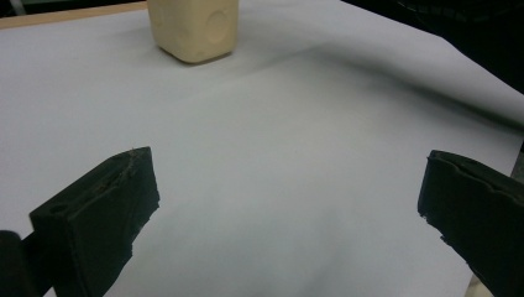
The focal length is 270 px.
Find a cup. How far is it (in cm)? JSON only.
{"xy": [194, 29], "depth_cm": 28.0}
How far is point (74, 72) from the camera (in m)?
0.275
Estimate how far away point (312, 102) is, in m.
0.288
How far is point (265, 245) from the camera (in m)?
0.168
